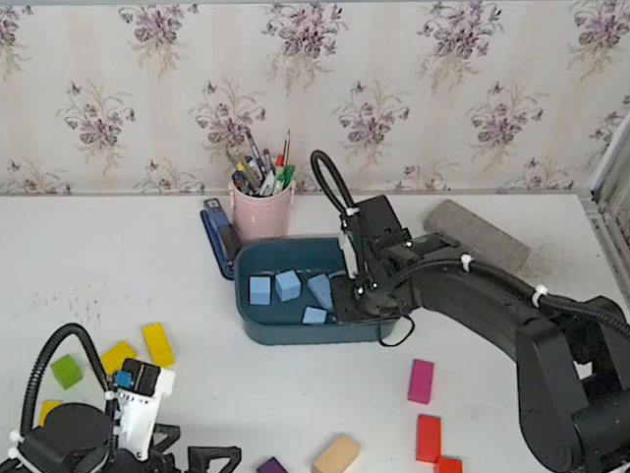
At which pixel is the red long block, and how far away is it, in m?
(428, 426), 0.954 m
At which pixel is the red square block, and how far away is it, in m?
(448, 472), 0.902 m
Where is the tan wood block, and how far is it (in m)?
(344, 448), 0.919 m
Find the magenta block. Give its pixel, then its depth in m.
(421, 375), 0.999 m
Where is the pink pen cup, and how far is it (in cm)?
(254, 218), 113.2 cm
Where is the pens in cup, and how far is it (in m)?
(259, 176), 1.125 m
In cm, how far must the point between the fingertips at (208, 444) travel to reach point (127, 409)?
12.3
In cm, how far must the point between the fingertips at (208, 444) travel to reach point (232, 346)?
26.8
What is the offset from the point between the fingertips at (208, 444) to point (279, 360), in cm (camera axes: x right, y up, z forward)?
8.7, 5.7, 25.0
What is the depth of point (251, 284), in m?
1.067
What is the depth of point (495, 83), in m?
1.128
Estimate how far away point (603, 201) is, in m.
1.266
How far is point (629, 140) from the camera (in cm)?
117.7
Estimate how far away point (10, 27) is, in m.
1.030
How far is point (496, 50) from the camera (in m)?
1.079
